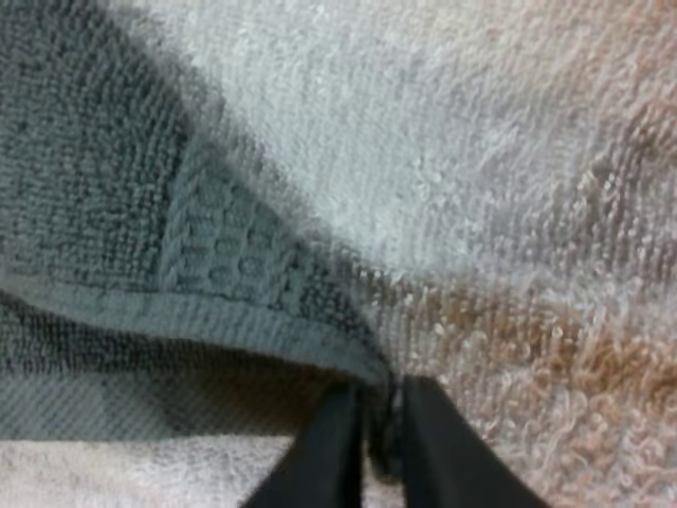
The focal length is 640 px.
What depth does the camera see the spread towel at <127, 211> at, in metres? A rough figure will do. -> 0.14 metres
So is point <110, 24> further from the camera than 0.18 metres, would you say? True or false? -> false
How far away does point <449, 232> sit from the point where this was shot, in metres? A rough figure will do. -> 0.13 metres
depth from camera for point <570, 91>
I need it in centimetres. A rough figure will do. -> 12 centimetres
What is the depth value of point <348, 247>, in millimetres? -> 140 millimetres
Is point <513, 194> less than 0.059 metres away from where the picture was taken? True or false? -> false
